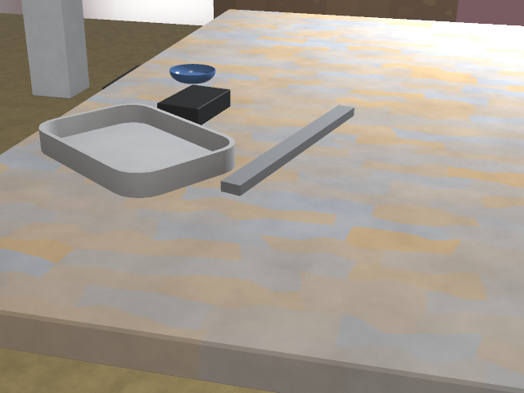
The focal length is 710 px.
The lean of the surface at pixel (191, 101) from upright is 90 degrees.
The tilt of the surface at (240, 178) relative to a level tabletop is 1 degree.
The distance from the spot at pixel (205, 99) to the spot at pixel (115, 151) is 0.146 m.
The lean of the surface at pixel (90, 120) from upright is 0 degrees.
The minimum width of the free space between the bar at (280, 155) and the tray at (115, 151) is 0.017 m.
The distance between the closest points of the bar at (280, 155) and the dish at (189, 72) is 0.198 m.
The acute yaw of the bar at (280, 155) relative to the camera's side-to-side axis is 61 degrees.
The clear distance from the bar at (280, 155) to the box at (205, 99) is 0.111 m.
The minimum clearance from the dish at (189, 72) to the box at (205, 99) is 0.071 m.
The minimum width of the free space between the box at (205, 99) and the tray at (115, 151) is 0.016 m.
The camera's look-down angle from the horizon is 24 degrees.
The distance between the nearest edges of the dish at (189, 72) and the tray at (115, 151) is 0.162 m.
